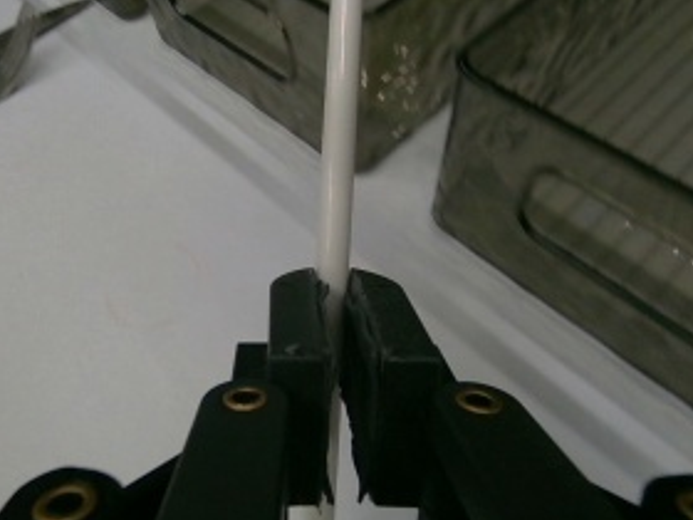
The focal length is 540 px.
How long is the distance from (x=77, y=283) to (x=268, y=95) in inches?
4.52

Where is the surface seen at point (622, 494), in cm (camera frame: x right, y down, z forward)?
(8.1, 7.0, 17.0)

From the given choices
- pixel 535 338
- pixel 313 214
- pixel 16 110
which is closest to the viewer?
pixel 535 338

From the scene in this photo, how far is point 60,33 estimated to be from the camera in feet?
0.952

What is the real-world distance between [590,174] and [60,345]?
0.187 metres

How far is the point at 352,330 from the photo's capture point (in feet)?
0.296

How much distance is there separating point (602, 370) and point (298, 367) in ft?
0.488

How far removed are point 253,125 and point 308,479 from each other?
0.660 ft

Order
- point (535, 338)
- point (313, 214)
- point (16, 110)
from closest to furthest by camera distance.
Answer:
point (535, 338) < point (313, 214) < point (16, 110)

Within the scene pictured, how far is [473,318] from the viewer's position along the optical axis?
19.9 centimetres

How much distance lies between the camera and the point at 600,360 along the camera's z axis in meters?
0.191

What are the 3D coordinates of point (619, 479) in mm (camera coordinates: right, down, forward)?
(81, 66, 171)

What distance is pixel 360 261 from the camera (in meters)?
0.212

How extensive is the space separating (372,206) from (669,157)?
0.389ft

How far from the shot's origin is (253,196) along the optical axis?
0.228 m

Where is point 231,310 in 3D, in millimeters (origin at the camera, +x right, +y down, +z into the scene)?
(-44, 19, 202)

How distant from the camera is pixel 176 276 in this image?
21.0 centimetres

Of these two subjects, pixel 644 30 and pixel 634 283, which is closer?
pixel 634 283

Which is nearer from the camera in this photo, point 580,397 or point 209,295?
point 580,397

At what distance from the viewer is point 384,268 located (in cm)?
20.9

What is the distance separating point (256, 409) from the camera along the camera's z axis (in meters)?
0.065

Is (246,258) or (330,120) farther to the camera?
(246,258)

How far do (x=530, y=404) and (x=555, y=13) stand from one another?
0.130m
